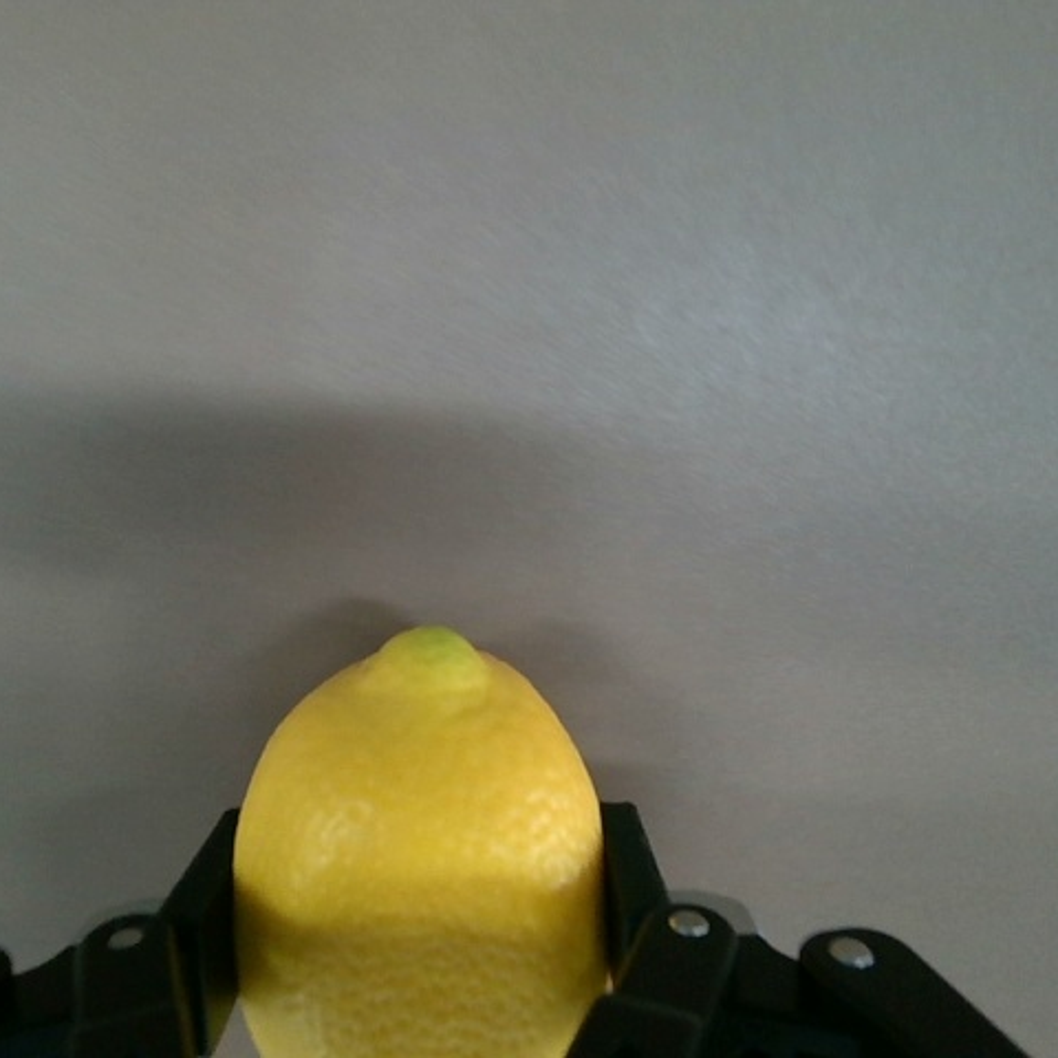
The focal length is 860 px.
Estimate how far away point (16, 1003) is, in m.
0.106
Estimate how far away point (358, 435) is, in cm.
16.0
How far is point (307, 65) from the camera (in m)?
0.150
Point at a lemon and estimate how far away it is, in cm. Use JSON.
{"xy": [419, 832], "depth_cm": 11.8}
